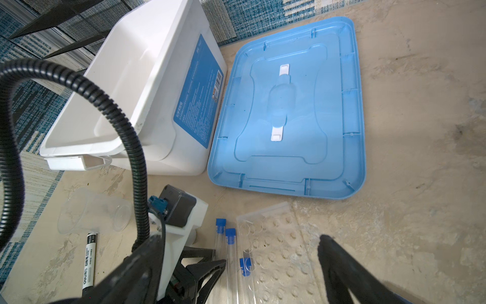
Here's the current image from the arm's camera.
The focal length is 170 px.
**Question:** what's the camera-frame offset from the blue lid at <289, 140> to the white bin at <145, 89> (left/right, up/down, forward/back)?
Options: 19.5cm right, 5.4cm down and 8.1cm back | 19.5cm right, 5.4cm up and 8.1cm back | 19.5cm left, 5.4cm up and 8.1cm back | 19.5cm left, 5.4cm down and 8.1cm back
**Answer:** 19.5cm left, 5.4cm up and 8.1cm back

**Question:** Is the measured width of the blue lid above 30cm?
Options: No | Yes
**Answer:** No

